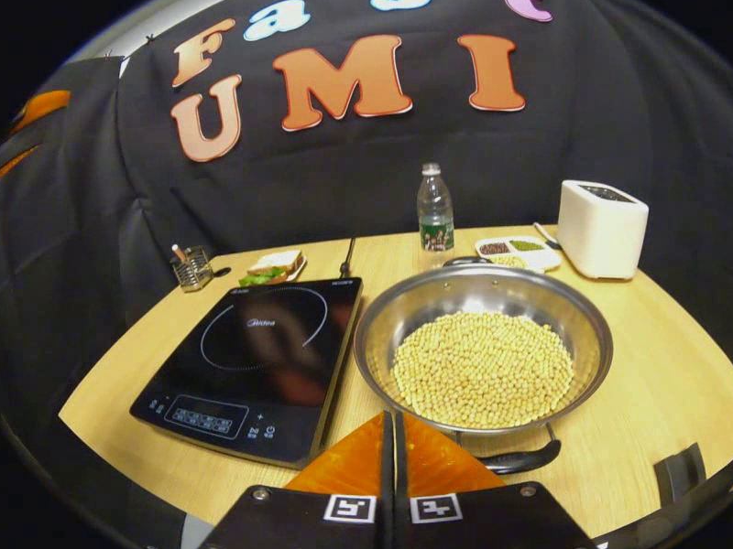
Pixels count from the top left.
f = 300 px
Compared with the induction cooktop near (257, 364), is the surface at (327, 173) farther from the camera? yes
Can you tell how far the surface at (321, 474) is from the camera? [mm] ~81 mm
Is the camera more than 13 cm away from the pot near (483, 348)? yes
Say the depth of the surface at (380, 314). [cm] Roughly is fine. ~35 cm
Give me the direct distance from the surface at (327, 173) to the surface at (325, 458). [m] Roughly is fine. ~0.81 m
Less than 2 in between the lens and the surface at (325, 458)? no
